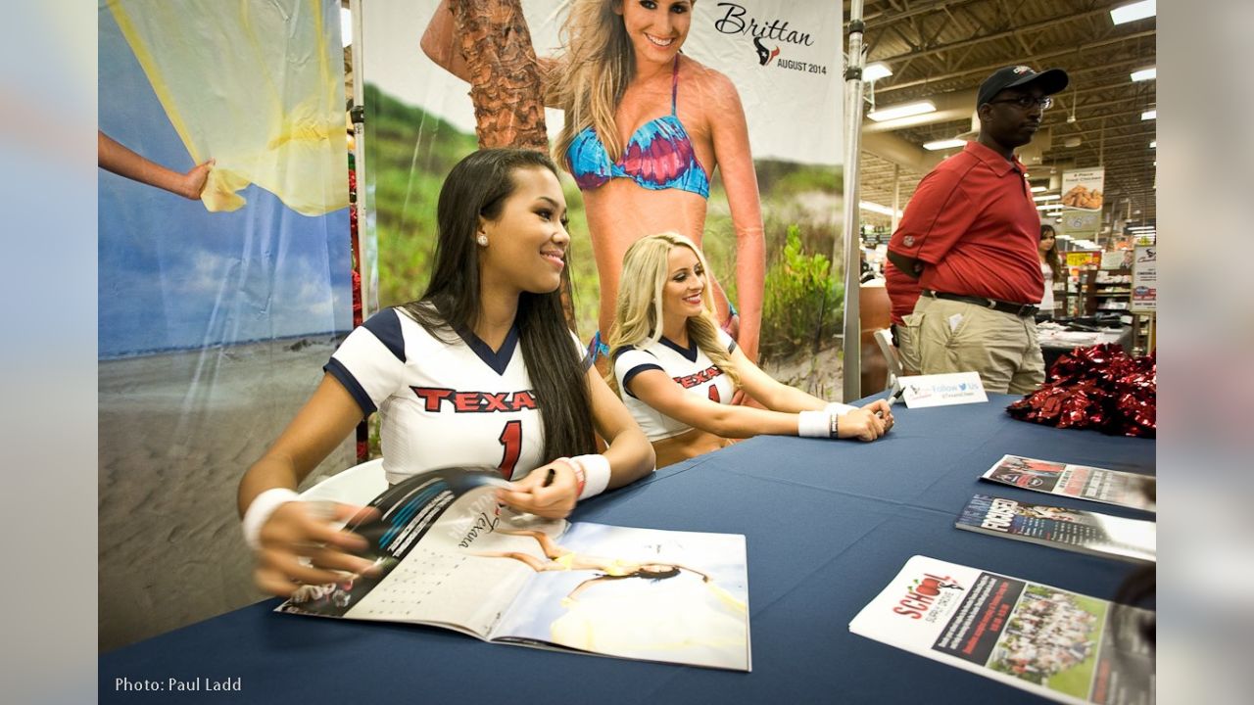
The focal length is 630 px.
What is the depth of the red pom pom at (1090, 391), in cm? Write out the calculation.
Endpoints: (1005, 408), (1155, 427)
True size ≈ 38.3 cm
Apparent size = sqrt((1155 - 1005)^2 + (427 - 408)^2) = 151 px
Depth = focal length * true size / apparent size = 630 * 38.3 / 151 = 159.8 cm
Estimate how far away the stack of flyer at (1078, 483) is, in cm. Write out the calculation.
Endpoints: (982, 474), (1155, 502)
True size ≈ 31.4 cm
Apparent size = sqrt((1155 - 982)^2 + (502 - 474)^2) = 175 px
Depth = focal length * true size / apparent size = 630 * 31.4 / 175 = 113.0 cm
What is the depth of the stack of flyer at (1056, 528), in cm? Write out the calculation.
Endpoints: (960, 513), (1156, 543)
True size ≈ 28.1 cm
Apparent size = sqrt((1156 - 960)^2 + (543 - 513)^2) = 198 px
Depth = focal length * true size / apparent size = 630 * 28.1 / 198 = 89.4 cm
